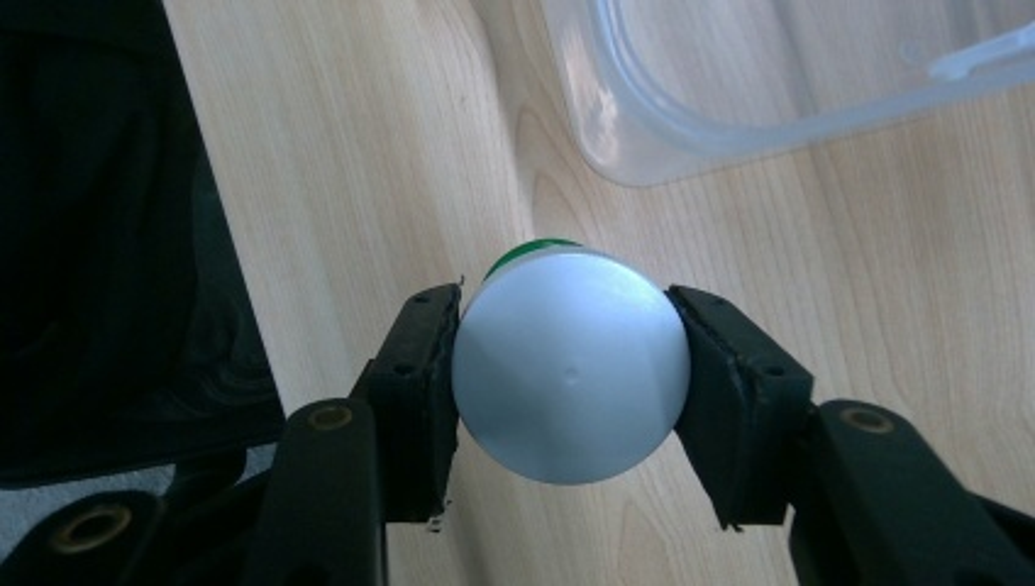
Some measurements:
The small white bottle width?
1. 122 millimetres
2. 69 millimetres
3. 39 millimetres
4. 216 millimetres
3.
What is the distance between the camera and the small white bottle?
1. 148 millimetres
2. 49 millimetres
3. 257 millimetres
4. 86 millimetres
4.
